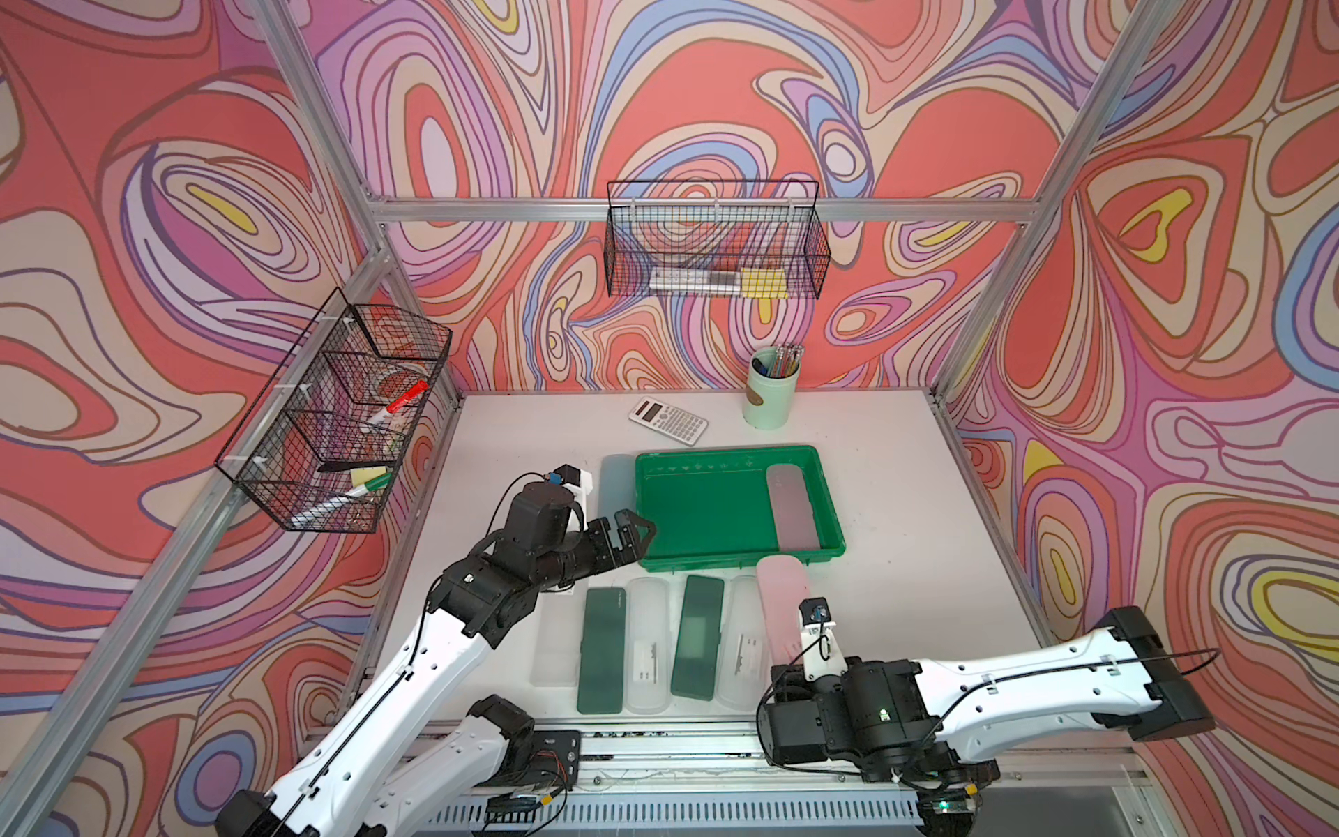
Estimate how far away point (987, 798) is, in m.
0.718
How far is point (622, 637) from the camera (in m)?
0.855
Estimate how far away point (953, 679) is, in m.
0.460
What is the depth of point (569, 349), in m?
1.178
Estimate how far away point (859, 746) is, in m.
0.463
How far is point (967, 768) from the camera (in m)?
0.645
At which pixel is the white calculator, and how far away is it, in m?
(667, 420), 1.158 m
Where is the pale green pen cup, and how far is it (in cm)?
(769, 401), 109.8 cm
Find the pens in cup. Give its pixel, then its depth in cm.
(784, 363), 107.1 cm
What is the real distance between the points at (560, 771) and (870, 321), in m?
1.032
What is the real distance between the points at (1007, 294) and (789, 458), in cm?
54.5
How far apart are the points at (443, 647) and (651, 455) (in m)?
0.617
